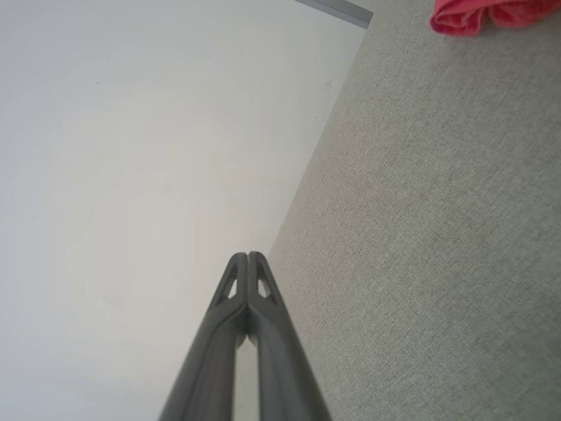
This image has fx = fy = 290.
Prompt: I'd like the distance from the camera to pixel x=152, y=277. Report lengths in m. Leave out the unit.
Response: 0.646

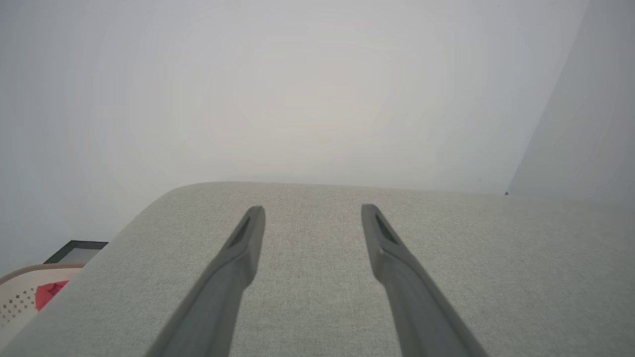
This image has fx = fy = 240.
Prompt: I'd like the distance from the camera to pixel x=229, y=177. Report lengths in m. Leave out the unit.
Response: 0.683

